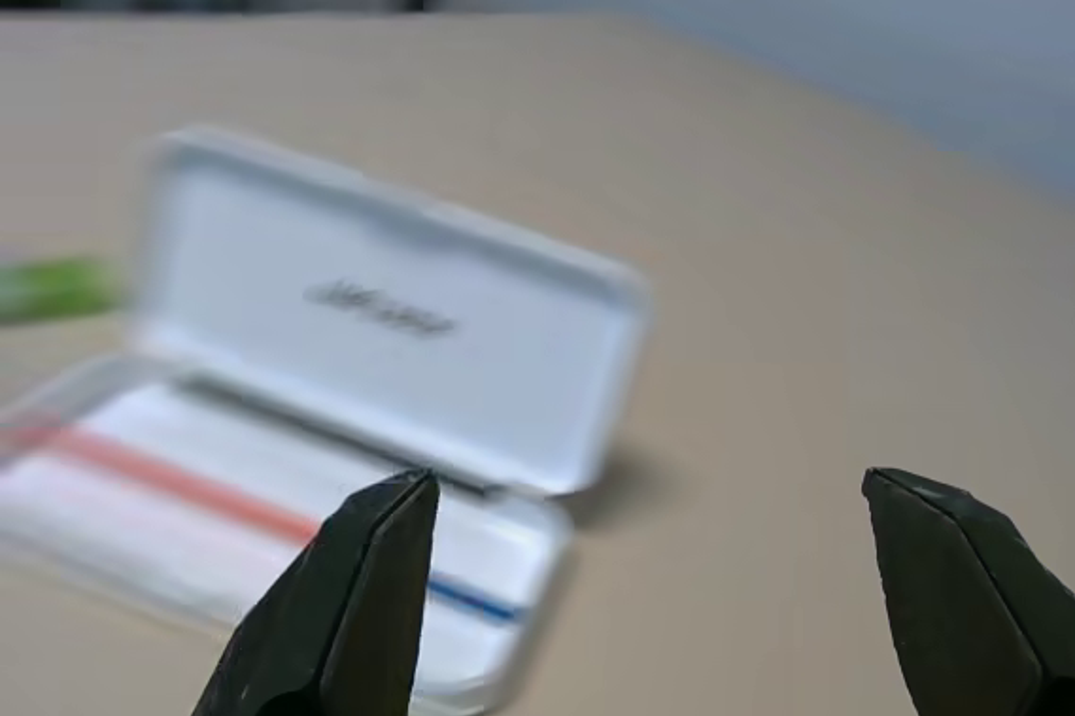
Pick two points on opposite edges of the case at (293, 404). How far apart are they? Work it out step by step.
Real size ≈ 20.2 cm
Edges: (131, 341), (562, 510)
Size in pixels = √((562 − 131)² + (510 − 341)²) = 463 px
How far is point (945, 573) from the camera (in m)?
0.097
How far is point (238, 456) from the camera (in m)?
0.279
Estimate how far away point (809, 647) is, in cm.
27.2
